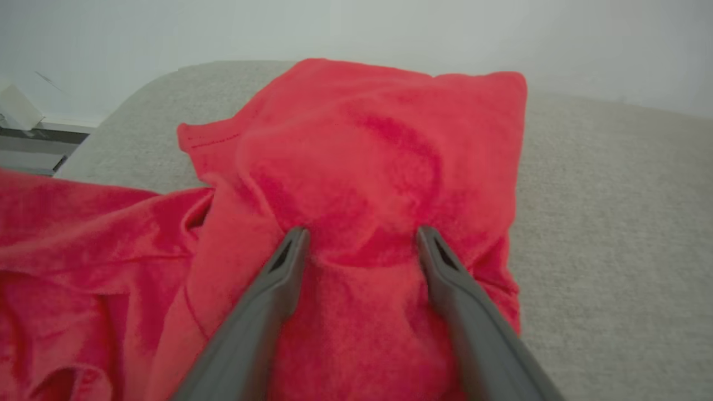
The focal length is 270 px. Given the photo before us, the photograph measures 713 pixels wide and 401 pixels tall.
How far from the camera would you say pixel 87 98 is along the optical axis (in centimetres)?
61.9

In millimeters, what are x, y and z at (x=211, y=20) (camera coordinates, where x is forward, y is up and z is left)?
(415, 264, 224)

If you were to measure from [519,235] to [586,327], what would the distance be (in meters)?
0.040

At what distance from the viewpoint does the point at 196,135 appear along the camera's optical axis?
0.155 metres

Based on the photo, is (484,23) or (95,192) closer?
(95,192)

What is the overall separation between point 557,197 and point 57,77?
3.062 ft

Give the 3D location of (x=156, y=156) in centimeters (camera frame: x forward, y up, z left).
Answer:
(15.6, 2.0, 11.6)

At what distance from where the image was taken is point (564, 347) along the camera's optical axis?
0.092 meters

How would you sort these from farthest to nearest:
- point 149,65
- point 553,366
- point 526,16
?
point 149,65, point 526,16, point 553,366

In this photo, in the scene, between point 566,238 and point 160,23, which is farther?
point 160,23

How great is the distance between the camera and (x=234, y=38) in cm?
43.4

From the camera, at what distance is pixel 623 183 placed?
0.137m

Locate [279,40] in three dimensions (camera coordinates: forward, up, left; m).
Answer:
(0.423, 0.233, 0.120)

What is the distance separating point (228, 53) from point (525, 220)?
508mm

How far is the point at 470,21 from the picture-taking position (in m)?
0.349

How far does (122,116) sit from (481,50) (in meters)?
0.411

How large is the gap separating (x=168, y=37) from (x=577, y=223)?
60.3 cm

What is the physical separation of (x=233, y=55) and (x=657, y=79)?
63.8cm

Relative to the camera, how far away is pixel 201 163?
0.140 meters

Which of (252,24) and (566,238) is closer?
(566,238)

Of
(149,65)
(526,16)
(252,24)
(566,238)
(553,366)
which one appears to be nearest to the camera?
(553,366)

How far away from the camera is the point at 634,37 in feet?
1.063

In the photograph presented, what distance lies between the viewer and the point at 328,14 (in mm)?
377
